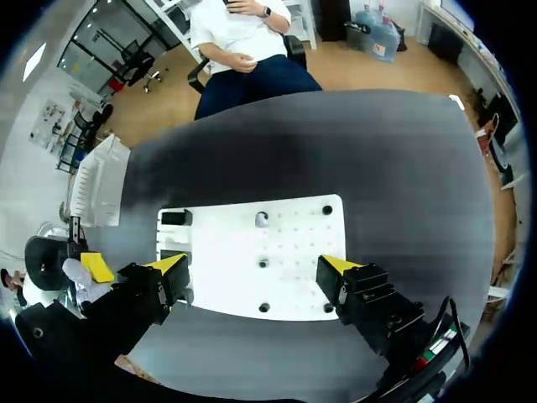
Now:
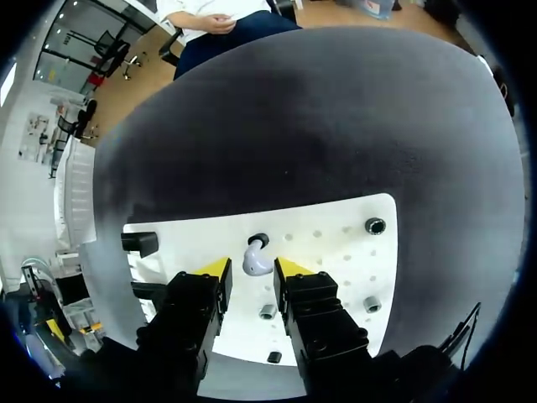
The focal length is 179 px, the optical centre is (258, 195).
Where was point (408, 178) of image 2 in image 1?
[353, 187]
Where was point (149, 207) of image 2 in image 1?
[186, 198]
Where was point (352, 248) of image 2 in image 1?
[316, 223]
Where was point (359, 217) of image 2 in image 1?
[319, 205]
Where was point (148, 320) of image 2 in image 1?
hidden
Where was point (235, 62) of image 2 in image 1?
[257, 111]
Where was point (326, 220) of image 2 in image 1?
[301, 206]
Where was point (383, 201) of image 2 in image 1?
[334, 197]
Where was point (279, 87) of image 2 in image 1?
[282, 133]
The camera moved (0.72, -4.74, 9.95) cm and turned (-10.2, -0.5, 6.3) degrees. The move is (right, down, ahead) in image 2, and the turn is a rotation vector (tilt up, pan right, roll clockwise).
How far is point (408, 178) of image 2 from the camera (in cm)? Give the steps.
Same point in image 1: (353, 187)
Lens distortion: too large to triangulate
Depth ≈ 9.7 cm
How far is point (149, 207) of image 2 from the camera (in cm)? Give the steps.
Same point in image 1: (186, 198)
Lens distortion: too large to triangulate
Depth ≈ 18.1 cm
